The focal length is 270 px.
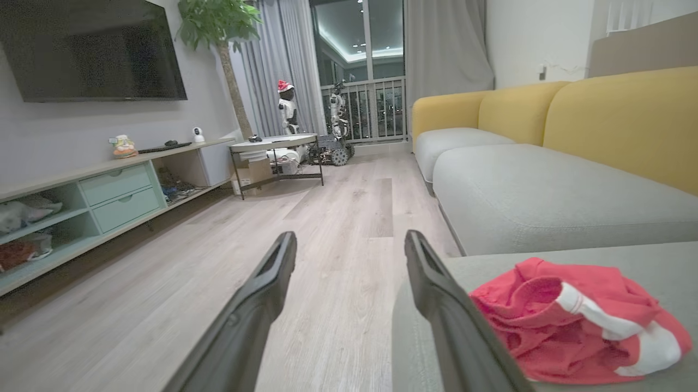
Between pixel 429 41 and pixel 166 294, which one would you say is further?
pixel 429 41

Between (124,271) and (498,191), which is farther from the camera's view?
(124,271)

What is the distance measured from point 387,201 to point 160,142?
1.798 meters

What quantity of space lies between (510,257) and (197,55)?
120.17 inches

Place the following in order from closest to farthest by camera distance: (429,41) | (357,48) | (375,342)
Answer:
(375,342)
(429,41)
(357,48)

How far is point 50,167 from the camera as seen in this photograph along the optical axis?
138.4 centimetres

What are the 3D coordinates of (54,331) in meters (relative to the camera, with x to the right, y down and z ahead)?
(-1.098, 0.511, 0.956)

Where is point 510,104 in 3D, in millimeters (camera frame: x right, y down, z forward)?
(1099, -617, 1836)

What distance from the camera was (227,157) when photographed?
7.644ft

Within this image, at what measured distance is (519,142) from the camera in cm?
169.1

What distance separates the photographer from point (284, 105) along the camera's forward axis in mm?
3261

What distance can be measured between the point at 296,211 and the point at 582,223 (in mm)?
1554

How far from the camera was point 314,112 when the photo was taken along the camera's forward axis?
361.5 centimetres

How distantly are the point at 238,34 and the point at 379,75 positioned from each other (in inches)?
72.75

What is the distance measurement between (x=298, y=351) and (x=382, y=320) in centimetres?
26.6

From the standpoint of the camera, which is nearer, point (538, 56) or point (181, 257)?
point (181, 257)

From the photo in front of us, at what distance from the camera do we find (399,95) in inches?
143.41

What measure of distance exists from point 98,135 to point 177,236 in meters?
0.787

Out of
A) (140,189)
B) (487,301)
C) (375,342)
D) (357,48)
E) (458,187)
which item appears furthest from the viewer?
(357,48)

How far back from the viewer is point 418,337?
0.382m

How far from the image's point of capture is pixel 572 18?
1619 millimetres

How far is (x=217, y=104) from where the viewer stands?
2.792 meters

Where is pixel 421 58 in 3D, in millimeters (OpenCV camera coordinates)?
(865, -1624, 3223)
